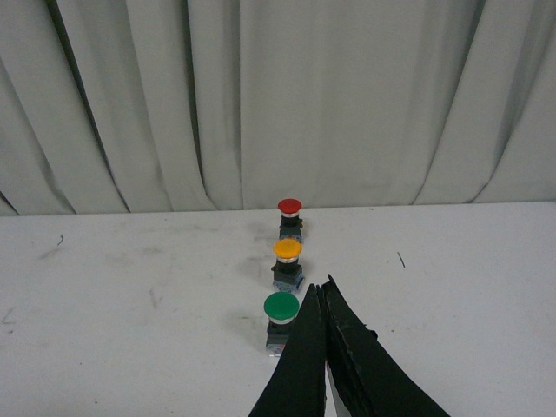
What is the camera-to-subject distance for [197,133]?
58.0 cm

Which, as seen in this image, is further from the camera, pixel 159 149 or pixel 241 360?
pixel 159 149

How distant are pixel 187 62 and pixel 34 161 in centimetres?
33.9

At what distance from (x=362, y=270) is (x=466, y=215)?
269 mm

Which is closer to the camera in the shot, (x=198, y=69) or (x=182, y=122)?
(x=198, y=69)

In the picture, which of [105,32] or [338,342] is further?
[105,32]

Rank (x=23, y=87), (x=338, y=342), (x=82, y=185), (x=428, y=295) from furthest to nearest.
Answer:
(x=82, y=185) > (x=23, y=87) > (x=428, y=295) > (x=338, y=342)

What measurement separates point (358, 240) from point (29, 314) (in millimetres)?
501

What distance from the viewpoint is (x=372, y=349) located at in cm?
7.1

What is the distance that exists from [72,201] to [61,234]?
6.8cm

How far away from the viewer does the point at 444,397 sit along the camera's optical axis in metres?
0.355

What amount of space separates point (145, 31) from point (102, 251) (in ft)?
1.162

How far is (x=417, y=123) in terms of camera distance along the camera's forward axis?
56.5cm

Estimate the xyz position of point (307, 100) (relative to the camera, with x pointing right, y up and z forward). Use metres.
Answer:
(0.045, 0.174, 0.537)

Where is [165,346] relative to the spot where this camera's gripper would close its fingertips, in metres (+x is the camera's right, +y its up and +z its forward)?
(-0.146, -0.140, 0.318)

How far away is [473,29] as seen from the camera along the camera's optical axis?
489 mm

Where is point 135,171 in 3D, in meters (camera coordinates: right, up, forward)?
(-0.256, 0.073, 0.615)

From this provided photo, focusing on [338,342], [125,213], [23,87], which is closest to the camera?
[338,342]

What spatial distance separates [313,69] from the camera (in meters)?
0.510

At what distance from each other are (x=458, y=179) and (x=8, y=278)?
2.531ft

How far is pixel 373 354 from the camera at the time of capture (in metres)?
0.070

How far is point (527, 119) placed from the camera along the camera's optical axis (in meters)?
0.548

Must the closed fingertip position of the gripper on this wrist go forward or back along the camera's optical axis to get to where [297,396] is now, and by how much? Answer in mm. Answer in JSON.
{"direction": "back", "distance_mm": 39}

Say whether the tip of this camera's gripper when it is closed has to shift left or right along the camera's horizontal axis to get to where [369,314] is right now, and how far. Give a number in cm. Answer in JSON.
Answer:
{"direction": "right", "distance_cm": 11.1}

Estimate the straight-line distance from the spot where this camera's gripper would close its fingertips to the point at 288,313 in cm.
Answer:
27.5

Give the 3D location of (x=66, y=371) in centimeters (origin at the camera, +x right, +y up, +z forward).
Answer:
(-24.4, -18.3, 39.4)

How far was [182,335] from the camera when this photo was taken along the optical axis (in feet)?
1.416
